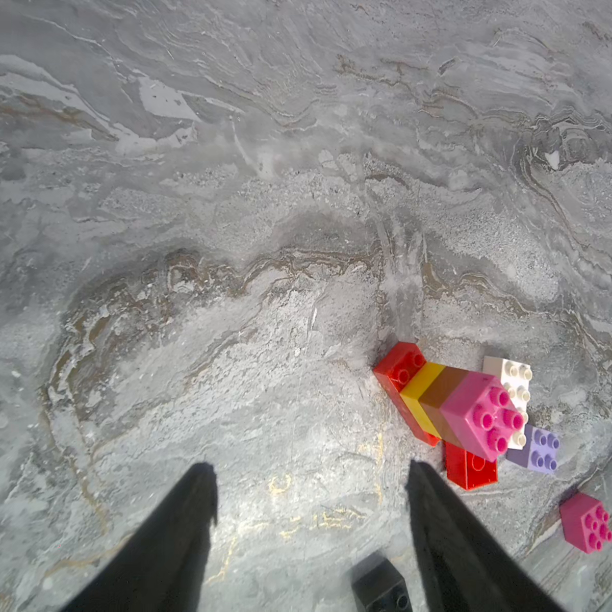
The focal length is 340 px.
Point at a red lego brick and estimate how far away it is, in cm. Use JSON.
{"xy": [472, 473], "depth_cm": 25.4}
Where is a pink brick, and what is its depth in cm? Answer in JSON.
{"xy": [479, 411], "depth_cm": 18.8}
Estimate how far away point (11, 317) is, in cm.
17.2
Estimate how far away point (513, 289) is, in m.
0.307
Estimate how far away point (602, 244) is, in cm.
36.1
